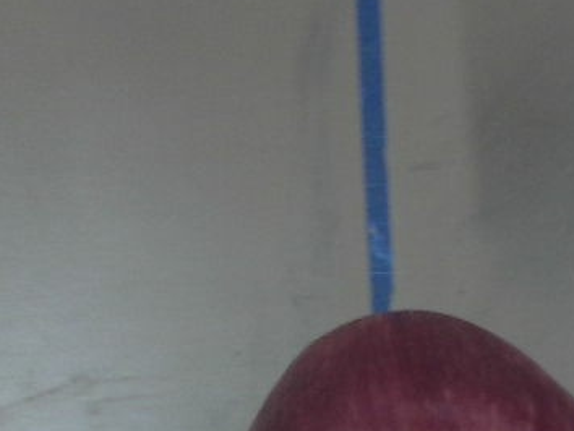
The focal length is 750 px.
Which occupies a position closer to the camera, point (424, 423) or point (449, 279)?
point (424, 423)

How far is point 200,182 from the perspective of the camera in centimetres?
31.0

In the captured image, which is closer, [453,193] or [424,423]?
[424,423]

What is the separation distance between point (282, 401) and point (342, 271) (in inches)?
6.65

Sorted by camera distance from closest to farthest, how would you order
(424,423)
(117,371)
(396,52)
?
(424,423)
(396,52)
(117,371)

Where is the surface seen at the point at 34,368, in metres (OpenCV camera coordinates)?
(-0.103, 0.063, 0.322)

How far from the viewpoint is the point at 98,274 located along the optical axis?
1.036 feet

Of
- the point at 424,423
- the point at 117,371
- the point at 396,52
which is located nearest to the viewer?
the point at 424,423

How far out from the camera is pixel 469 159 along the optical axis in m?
0.304

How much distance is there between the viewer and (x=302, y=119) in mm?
305

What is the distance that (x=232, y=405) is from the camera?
320mm

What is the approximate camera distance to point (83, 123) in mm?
309

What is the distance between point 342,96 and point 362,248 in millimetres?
63

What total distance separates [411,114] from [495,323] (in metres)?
0.095

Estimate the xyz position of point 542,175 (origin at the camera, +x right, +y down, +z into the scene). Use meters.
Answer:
(0.105, -0.016, 0.303)

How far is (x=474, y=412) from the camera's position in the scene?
0.128m

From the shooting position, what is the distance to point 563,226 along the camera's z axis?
12.03 inches

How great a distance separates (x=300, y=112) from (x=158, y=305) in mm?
98

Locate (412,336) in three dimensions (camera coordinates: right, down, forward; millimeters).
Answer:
(25, 24, 147)

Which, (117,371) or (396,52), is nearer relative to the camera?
(396,52)

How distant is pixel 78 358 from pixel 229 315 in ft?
0.211

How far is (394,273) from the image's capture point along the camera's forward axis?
311 millimetres

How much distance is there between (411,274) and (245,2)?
0.421ft
